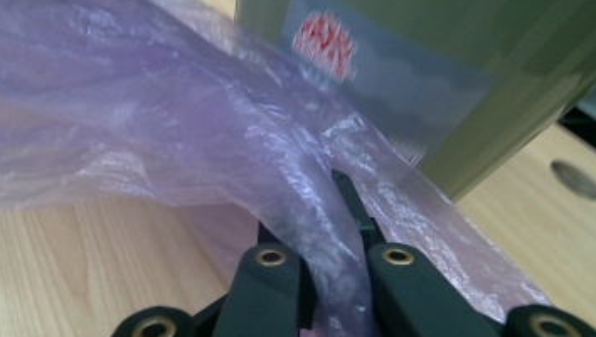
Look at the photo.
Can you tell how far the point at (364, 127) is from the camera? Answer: 0.168 m.
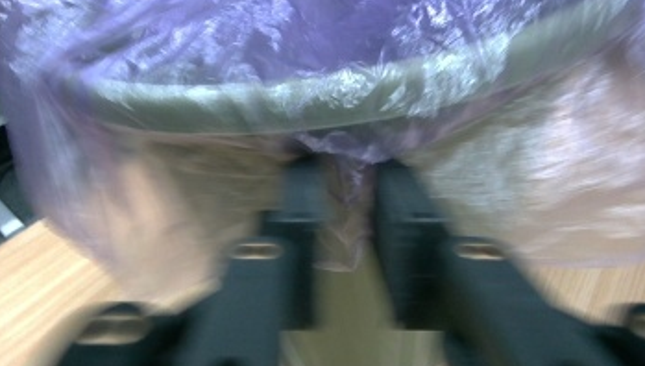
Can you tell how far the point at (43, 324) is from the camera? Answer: 0.288 m.
